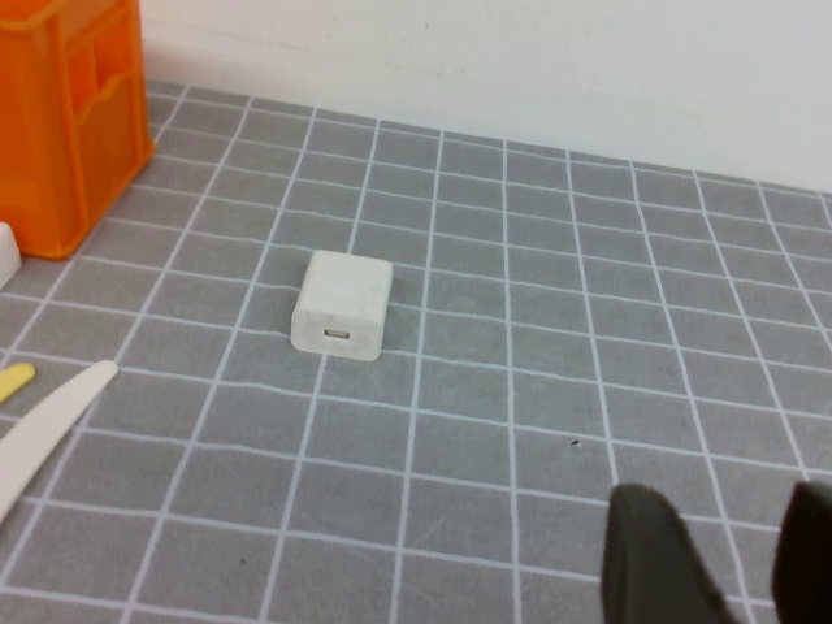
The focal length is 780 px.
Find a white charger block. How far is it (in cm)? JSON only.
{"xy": [342, 306], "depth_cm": 39.0}
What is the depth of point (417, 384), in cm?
39.5
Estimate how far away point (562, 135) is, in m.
0.59
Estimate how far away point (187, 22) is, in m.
0.56
